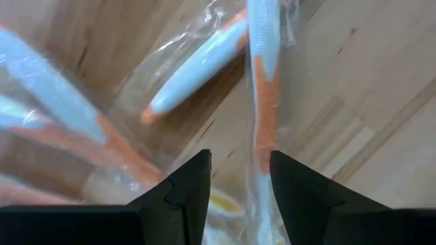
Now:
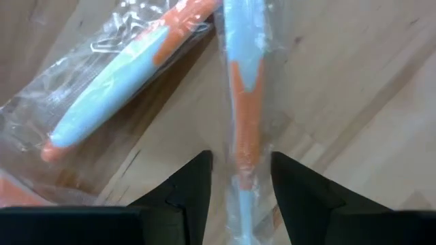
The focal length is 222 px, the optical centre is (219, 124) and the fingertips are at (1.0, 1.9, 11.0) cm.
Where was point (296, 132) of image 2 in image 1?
[346, 115]
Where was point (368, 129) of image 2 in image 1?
[417, 117]
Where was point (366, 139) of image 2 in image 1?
[416, 126]
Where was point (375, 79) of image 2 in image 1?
[424, 71]
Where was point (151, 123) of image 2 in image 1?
[224, 99]
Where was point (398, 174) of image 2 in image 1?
out of view
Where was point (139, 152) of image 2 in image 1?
[213, 122]
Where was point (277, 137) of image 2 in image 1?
[329, 118]
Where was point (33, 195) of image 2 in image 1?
[131, 151]
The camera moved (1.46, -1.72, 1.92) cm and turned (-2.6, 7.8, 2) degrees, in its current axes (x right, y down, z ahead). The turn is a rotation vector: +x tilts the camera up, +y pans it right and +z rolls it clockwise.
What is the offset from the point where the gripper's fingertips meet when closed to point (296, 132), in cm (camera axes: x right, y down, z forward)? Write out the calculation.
In image 1: (346, 115)
Lens distortion: small
With the camera's turn undone = (346, 115) rotated by (2.6, -7.8, -2) degrees = (308, 102)
Parallax in y = 102 - 132 = -30 px
Pixels from centre = 102 - 124 = -22 px
Depth = (focal length * move down - pixels from centre * move ahead) / parallax = (222 * (-1.72) - (-22) * 1.92) / (-30) = (-381.84 - (-42.24)) / (-30) = -339.6 / (-30) = 11.3 cm
Right of the camera = (x - centre x) * depth / focal length = (296 - 219) * 11.3 / 222 = 3.9 cm
Down from the camera = (y - centre y) * depth / focal length = (132 - 124) * 11.3 / 222 = 0.4 cm
Offset = (right, down, depth) - fingertips = (3.9, 0.4, 11.3) - (1.0, 1.9, 11.0) = (2.9, -1.5, 0.3) cm
Between the fingers? maybe
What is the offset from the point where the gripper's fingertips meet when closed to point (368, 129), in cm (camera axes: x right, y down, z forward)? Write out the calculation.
In image 1: (417, 117)
Lens distortion: small
With the camera's turn undone = (417, 117) rotated by (2.6, -7.8, -2) degrees = (368, 102)
Parallax in y = 102 - 129 = -27 px
Pixels from centre = 102 - 124 = -22 px
Depth = (focal length * move down - pixels from centre * move ahead) / parallax = (222 * (-1.72) - (-22) * 1.92) / (-27) = (-381.84 - (-42.24)) / (-27) = -339.6 / (-27) = 12.6 cm
Right of the camera = (x - centre x) * depth / focal length = (368 - 219) * 12.6 / 222 = 8.5 cm
Down from the camera = (y - centre y) * depth / focal length = (129 - 124) * 12.6 / 222 = 0.3 cm
Offset = (right, down, depth) - fingertips = (8.5, 0.3, 12.6) - (1.0, 1.9, 11.0) = (7.5, -1.6, 1.6) cm
Between the fingers? no
